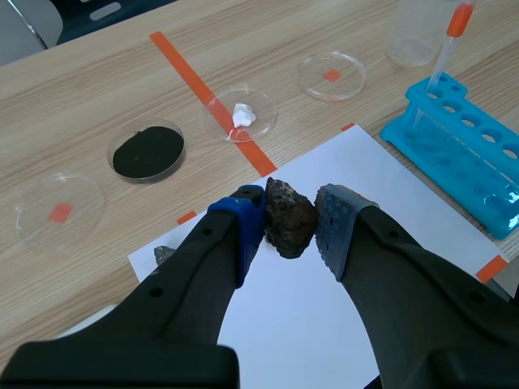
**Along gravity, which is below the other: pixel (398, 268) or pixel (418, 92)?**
It's pixel (418, 92).

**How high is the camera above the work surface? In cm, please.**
The camera is at 28.9 cm.

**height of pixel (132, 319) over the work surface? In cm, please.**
Its height is 21.8 cm.

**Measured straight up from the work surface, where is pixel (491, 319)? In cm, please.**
It's 21.9 cm up.

